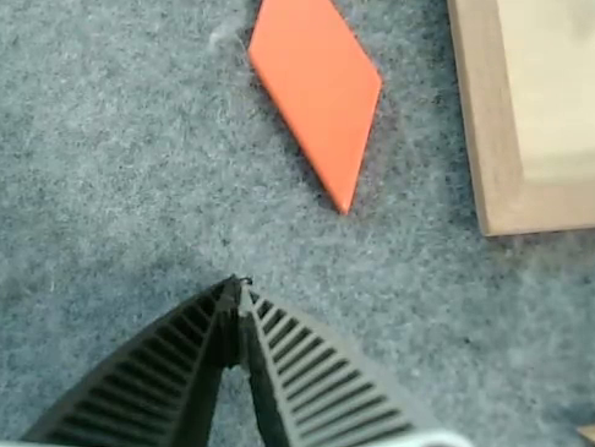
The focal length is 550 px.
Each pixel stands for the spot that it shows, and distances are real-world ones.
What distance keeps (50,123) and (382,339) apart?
0.351ft

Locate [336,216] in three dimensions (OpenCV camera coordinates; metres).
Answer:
(0.010, -0.002, 0.140)

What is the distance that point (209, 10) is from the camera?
15.1 centimetres

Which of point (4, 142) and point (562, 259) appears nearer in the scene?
point (562, 259)

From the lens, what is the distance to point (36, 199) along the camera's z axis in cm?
14.9

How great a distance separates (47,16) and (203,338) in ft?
0.365

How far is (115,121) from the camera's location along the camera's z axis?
0.150 metres

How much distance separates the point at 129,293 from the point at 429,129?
0.287ft

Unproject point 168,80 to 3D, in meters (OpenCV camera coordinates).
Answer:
(-0.036, -0.039, 0.150)

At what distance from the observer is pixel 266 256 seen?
0.460 ft

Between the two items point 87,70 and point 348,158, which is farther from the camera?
point 87,70

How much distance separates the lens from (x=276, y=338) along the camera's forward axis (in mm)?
103

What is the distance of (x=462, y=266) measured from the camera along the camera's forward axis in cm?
13.5

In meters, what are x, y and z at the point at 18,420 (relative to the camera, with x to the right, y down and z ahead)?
(-0.072, 0.051, 0.141)

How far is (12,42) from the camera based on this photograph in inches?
6.19

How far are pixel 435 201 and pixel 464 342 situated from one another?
3.4 centimetres

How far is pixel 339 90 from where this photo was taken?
135 millimetres

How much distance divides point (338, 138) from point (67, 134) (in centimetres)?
7.6

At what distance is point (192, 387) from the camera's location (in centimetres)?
9.4

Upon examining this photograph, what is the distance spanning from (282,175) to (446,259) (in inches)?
1.79

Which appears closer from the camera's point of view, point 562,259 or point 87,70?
point 562,259
